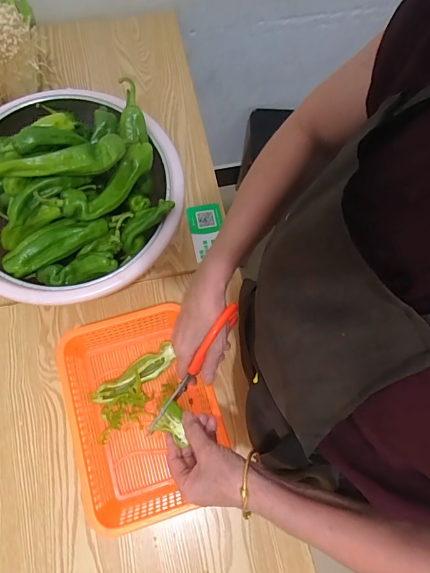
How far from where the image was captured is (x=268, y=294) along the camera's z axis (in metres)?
0.313

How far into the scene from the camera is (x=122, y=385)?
542mm

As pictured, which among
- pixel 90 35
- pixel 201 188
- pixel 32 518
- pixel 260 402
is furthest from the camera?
pixel 90 35

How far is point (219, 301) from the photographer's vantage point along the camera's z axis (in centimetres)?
40.7

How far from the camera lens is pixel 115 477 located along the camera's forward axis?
523 millimetres

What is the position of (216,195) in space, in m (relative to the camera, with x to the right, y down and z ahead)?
(0.002, -0.165, 0.666)

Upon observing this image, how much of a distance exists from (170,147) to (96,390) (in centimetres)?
38.9

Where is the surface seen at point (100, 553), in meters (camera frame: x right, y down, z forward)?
(-0.160, 0.373, 0.494)

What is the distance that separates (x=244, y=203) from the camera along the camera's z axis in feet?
1.330

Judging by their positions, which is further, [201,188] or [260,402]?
[201,188]

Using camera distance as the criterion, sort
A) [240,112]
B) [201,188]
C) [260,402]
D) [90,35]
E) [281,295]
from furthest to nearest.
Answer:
[240,112], [90,35], [201,188], [260,402], [281,295]

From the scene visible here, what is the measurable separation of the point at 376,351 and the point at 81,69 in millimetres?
772

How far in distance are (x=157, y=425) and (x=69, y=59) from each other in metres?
0.708

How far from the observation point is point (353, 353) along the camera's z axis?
24.7cm

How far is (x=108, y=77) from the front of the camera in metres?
0.739

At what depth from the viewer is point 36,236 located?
50.1cm

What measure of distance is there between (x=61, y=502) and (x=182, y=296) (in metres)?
0.353

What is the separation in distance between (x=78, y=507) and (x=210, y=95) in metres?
1.016

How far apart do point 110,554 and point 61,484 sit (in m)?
0.117

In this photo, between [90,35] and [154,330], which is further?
[90,35]

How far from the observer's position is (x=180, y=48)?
745mm

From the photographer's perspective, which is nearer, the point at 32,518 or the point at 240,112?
the point at 32,518

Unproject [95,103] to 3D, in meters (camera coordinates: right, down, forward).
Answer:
(-0.184, -0.281, 0.555)
